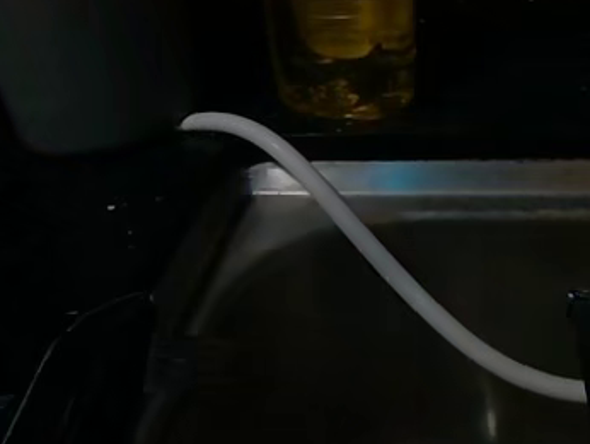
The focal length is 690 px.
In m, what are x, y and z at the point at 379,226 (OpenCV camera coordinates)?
(0.044, 0.002, 0.365)

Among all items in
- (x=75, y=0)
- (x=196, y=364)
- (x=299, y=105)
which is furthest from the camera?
(x=299, y=105)

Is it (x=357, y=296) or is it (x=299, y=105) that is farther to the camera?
(x=299, y=105)

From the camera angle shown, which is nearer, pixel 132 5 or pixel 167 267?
pixel 167 267

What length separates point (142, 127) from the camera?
1.279ft

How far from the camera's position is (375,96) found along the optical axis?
391 millimetres

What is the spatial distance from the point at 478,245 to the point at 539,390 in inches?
3.07

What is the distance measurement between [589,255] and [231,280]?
18.2cm

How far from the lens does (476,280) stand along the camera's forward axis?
0.370 m

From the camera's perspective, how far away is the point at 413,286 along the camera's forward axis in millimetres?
346

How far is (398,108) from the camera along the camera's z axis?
1.293ft

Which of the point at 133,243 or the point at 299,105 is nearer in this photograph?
the point at 133,243

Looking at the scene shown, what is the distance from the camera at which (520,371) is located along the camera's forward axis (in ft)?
1.129

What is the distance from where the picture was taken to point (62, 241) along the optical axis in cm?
32.2

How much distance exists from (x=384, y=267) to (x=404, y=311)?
0.031m

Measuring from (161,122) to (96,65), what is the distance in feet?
0.156

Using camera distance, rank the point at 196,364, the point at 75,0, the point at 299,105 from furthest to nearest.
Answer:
the point at 299,105 → the point at 75,0 → the point at 196,364

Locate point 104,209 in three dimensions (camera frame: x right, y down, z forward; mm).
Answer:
(-95, -7, 345)

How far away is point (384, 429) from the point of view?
0.415m

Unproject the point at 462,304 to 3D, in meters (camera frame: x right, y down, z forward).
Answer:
(0.090, 0.044, 0.376)

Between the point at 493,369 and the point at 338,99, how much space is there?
6.68 inches

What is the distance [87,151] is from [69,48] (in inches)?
2.33

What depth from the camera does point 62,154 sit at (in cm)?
39.7
